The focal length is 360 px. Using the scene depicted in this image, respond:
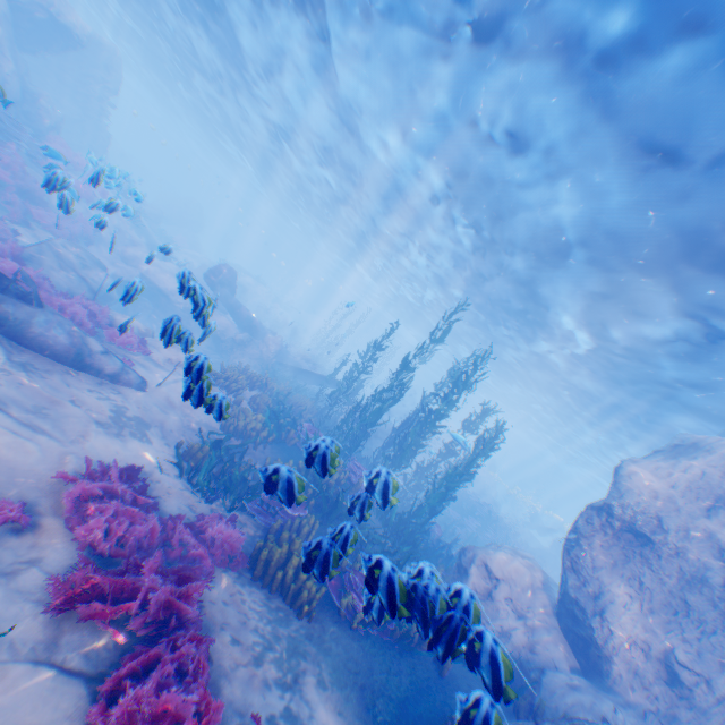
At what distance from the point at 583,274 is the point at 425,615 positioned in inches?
559

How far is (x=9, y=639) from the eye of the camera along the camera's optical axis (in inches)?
147

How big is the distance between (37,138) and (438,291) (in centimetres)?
2573

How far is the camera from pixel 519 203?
1341cm

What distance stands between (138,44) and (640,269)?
144ft

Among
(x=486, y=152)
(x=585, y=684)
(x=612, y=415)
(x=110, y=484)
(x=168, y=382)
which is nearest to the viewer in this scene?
(x=110, y=484)

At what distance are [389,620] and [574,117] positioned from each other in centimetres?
1237

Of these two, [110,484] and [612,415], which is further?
[612,415]

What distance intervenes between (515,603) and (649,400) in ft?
49.5

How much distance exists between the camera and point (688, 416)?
17.5m

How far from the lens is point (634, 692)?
7785 millimetres

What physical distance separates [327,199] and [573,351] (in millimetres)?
22119

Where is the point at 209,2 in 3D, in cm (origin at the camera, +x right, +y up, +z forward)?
(-739, 1732, 1745)

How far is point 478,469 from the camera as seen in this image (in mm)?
40219

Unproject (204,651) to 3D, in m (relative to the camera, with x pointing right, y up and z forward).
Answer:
(-1.87, -3.42, 4.29)

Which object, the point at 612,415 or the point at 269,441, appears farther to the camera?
the point at 612,415

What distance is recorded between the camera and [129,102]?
72.0 metres

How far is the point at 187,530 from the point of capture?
6.20m

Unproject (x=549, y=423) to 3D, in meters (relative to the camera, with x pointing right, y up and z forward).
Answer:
(21.01, -6.79, 40.62)

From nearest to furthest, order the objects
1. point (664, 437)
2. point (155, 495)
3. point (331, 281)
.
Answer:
point (155, 495)
point (664, 437)
point (331, 281)

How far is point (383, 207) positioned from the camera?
23.2 meters

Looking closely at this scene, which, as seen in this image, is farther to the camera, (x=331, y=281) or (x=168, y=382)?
(x=331, y=281)

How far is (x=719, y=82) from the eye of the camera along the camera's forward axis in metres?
6.64
